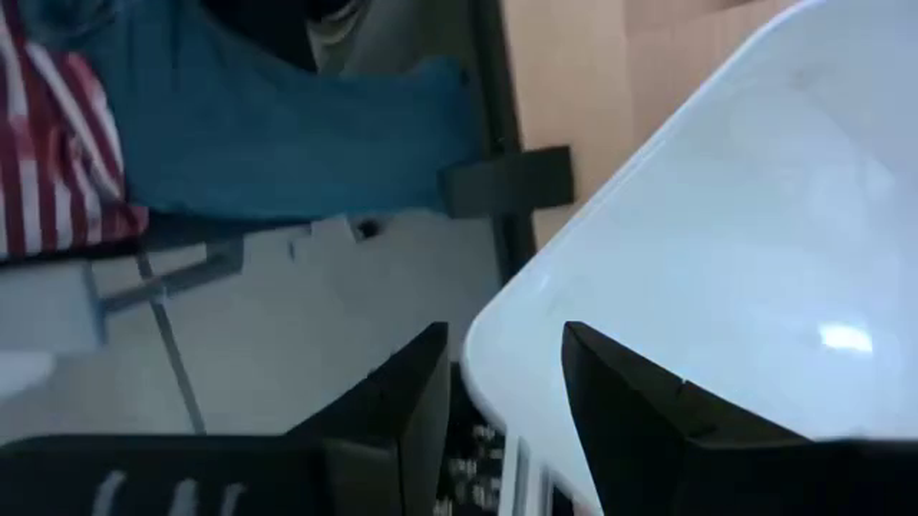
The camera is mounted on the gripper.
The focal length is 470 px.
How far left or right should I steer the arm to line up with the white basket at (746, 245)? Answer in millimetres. right 98 mm
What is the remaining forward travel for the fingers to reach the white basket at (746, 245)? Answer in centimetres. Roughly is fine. 7 cm
